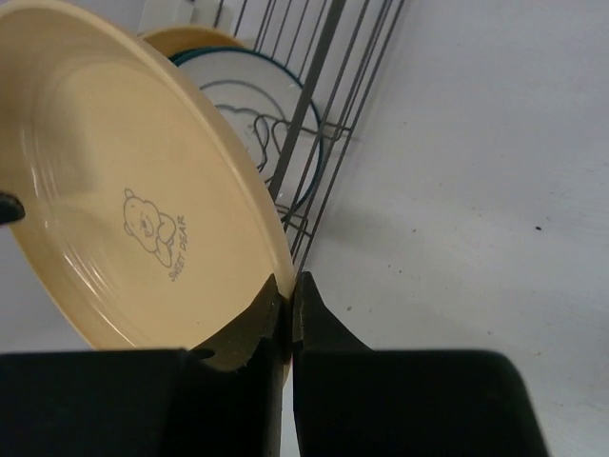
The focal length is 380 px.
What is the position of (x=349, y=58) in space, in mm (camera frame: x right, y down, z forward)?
(45, -178, 386)

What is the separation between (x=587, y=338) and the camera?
23.4 cm

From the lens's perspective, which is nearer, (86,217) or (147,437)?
(147,437)

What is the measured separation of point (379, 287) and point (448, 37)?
0.739 ft

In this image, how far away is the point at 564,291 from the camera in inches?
9.64

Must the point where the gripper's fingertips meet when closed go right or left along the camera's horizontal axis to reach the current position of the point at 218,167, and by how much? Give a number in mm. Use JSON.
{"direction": "left", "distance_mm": 29}

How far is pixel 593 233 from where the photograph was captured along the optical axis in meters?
0.237

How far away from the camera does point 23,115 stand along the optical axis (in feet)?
0.617

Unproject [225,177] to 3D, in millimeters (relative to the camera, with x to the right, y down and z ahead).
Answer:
(-31, -21, 145)

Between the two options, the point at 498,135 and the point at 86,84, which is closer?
the point at 86,84

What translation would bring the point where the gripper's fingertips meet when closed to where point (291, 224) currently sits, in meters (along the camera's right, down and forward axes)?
(-0.010, -0.027, 0.242)

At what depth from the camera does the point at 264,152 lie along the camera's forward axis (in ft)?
1.246

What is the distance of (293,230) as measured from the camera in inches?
16.30

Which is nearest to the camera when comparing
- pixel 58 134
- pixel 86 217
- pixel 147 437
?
pixel 147 437

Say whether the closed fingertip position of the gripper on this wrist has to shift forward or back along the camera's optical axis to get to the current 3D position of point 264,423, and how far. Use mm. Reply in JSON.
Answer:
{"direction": "back", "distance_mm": 87}

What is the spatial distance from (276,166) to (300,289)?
0.287 meters

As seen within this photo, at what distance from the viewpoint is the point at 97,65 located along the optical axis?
0.154 meters

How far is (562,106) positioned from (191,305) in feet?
0.896

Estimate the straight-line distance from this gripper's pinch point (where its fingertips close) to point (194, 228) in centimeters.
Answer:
5.5

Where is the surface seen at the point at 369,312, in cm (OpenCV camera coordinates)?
(5.8, 7.5, 34.9)

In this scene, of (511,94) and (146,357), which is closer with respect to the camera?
(146,357)

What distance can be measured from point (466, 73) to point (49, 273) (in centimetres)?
33.5

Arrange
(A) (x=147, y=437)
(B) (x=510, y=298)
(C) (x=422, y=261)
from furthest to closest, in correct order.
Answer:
(C) (x=422, y=261), (B) (x=510, y=298), (A) (x=147, y=437)

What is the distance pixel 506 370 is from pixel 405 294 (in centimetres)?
30.4

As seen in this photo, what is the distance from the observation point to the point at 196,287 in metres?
0.185

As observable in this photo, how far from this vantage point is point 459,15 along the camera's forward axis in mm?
314

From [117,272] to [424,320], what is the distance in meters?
0.233
